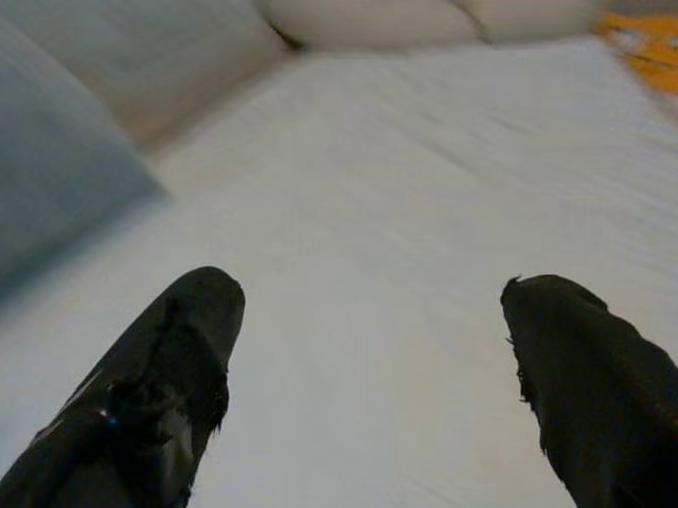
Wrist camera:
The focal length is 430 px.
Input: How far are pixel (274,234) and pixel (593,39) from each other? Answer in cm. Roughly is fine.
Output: They're about 80 centimeters apart.
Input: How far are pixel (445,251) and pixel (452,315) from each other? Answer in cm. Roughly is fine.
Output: They're about 8 centimeters apart.
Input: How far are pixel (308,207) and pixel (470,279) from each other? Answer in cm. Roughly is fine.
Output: They're about 20 centimeters apart.
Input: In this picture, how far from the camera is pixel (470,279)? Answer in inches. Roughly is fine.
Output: The camera is 14 inches from pixel (470,279).
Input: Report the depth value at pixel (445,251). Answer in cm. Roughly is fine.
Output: Looks like 39 centimeters.
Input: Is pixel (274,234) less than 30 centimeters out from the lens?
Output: no
